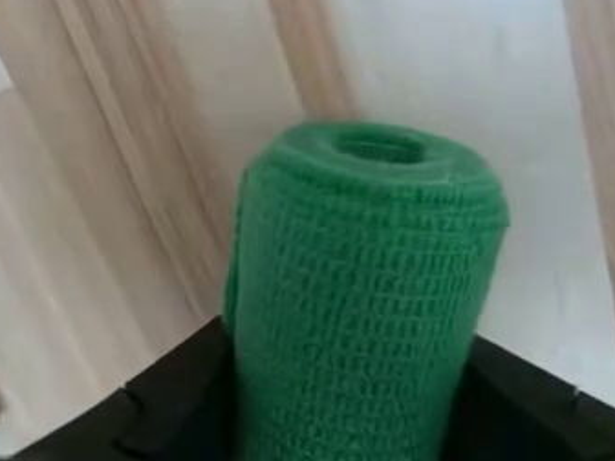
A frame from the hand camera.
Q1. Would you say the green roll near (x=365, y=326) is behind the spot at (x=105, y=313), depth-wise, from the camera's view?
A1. No.

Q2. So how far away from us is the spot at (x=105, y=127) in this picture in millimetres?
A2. 100 millimetres.

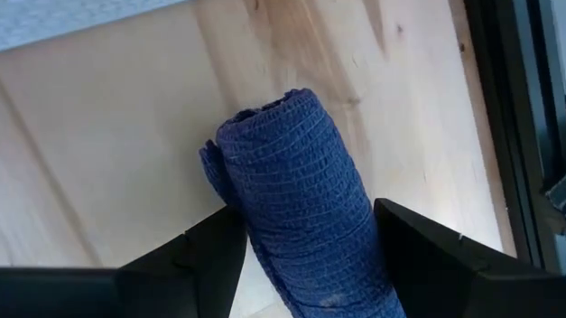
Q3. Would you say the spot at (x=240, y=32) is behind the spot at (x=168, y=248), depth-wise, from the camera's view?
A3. Yes.

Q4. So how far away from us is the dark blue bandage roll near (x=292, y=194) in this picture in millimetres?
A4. 83 millimetres.

